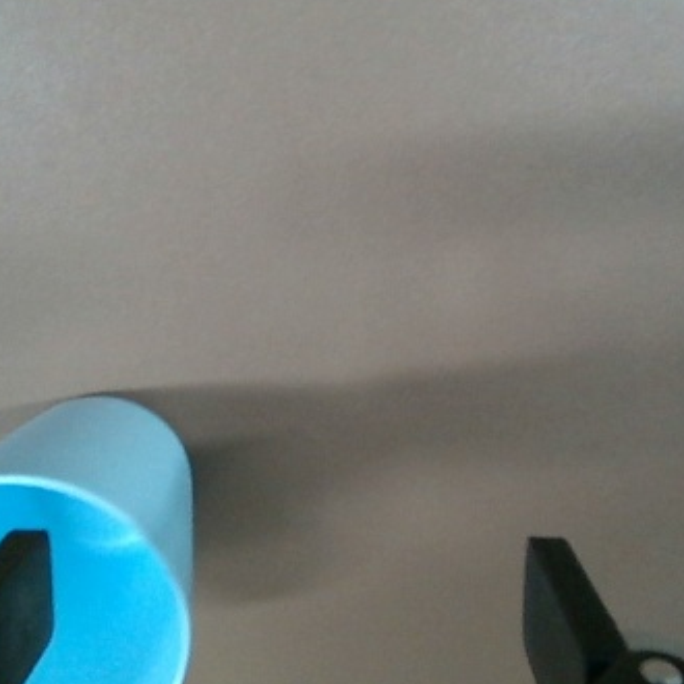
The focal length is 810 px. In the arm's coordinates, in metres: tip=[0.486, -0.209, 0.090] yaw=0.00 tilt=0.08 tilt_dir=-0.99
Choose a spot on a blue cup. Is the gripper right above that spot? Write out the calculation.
Blue cup: pixel (92, 473)
Going straight down, the gripper lands at: (294, 421)
Error right in the image: about -0.046 m
Error up in the image: about 0.013 m, after correcting for the viewing angle (in raw pixels, the point is below the landing spot)
Image right, in the arm's axes = (cos(yaw), sin(yaw)) = (cos(0.00), sin(0.00)) = (1.000, 0.000)
Image up, in the arm's axes = (-sin(yaw), cos(yaw)) = (0.000, 1.000)
Move = error right * image right + error up * image up = -0.046 * (1.000, 0.000) + 0.013 * (0.000, 1.000) = (-0.046, 0.013) m
Goal = tip + move = (0.486, -0.209) + (-0.046, 0.013) = (0.440, -0.196) m
Length of the move = sqrt((-0.046)^2 + 0.013^2) = 0.048 m
Lined up (within 0.02 m)? 0.048 >= 0.02, so no
